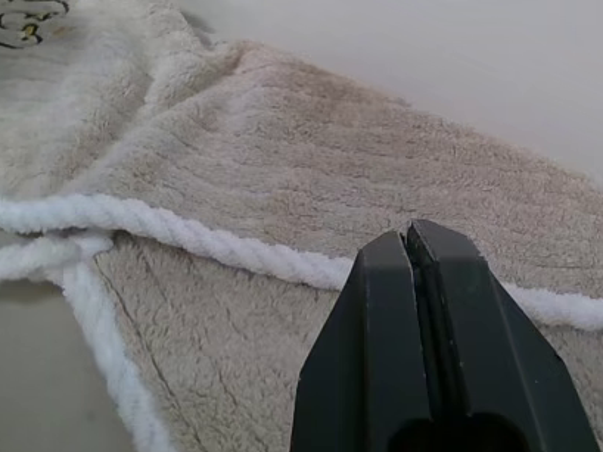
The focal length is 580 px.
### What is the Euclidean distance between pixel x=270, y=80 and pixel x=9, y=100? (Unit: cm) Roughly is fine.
approximately 10 cm

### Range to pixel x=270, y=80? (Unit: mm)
approximately 210 mm

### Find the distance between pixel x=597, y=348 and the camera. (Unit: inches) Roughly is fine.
approximately 5 in

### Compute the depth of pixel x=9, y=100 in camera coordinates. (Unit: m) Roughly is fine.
approximately 0.22 m

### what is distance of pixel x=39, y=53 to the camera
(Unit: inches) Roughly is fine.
approximately 10 in

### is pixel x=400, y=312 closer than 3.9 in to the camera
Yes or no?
yes

